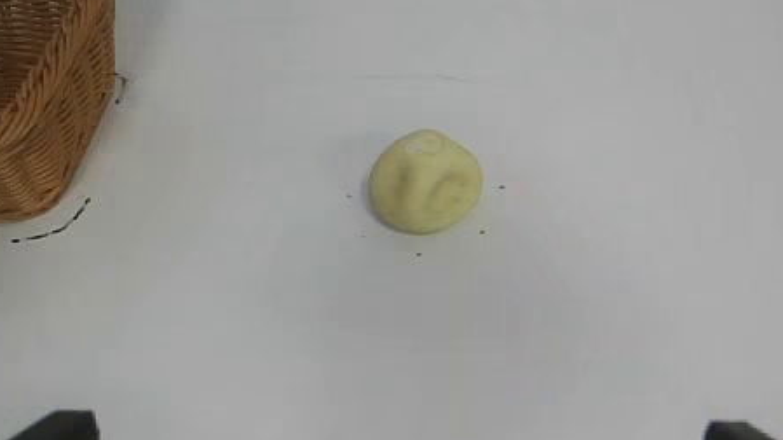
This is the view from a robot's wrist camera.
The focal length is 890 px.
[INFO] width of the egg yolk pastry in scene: 61 millimeters
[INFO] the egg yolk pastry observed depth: 470 millimeters
